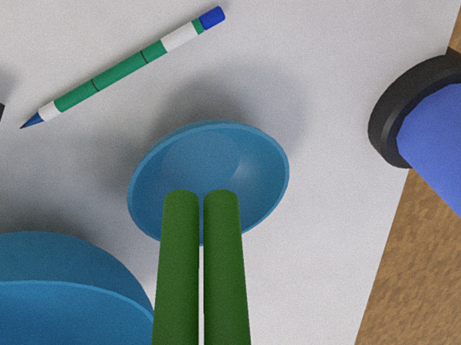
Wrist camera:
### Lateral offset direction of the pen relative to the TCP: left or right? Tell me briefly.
Should be left.

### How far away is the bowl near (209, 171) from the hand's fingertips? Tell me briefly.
My estimate: 18.4 centimetres.

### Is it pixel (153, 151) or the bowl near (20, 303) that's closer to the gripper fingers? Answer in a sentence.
Pixel (153, 151), it's closer.

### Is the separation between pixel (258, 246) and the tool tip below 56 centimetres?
yes

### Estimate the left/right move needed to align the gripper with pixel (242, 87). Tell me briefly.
About 2.6 centimetres right, I think.

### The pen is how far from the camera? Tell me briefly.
About 21.5 centimetres from the camera.

